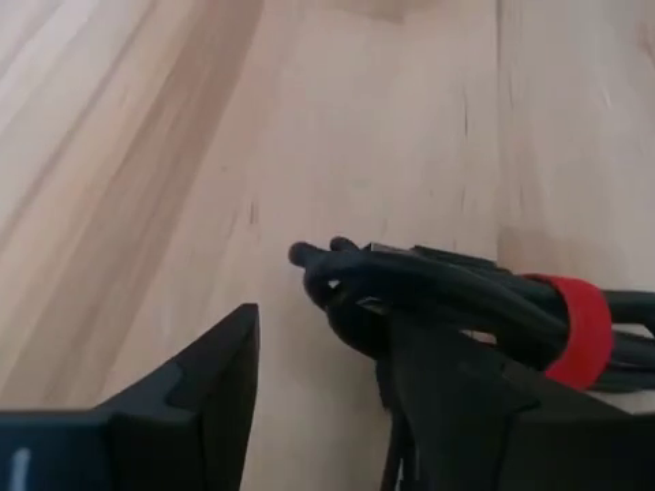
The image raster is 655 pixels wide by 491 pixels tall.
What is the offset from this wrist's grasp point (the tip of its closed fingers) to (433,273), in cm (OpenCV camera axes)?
(2.2, -1.4, -1.4)

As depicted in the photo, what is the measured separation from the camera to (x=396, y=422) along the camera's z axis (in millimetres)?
123

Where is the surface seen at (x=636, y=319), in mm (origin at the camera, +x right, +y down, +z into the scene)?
(82, 20, 125)

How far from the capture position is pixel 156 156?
0.511ft

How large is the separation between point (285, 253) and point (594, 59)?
188 millimetres

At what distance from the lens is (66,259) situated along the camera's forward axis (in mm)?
132

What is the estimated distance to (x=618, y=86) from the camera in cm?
21.8

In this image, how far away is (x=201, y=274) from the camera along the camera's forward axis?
13.7 centimetres

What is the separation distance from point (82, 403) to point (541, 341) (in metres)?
0.116

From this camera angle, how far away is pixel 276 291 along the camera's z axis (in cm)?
13.9

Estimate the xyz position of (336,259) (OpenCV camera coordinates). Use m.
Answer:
(0.002, 0.003, 0.095)

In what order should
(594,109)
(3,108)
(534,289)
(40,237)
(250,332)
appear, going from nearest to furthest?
1. (250,332)
2. (534,289)
3. (40,237)
4. (3,108)
5. (594,109)

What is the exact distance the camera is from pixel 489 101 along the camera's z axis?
0.651ft

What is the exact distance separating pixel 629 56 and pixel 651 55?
12 millimetres

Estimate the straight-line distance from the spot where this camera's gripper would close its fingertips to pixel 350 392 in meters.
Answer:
0.029

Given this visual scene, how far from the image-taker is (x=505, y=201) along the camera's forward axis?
173 mm

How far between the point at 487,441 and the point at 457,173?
125mm

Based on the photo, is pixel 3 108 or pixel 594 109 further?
pixel 594 109

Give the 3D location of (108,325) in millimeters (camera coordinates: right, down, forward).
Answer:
(-65, 24, 125)

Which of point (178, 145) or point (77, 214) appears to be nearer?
point (77, 214)

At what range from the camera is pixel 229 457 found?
0.073 meters

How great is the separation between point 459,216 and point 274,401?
3.67 inches

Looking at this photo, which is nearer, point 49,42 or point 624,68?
point 49,42

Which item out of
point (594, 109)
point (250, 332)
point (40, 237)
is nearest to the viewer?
point (250, 332)

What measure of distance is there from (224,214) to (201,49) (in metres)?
0.085

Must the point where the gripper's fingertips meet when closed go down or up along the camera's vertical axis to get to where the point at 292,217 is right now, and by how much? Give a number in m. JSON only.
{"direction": "up", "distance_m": 0.030}

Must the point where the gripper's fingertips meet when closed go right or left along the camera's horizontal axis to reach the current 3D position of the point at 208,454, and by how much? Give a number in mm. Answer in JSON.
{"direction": "left", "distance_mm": 16}
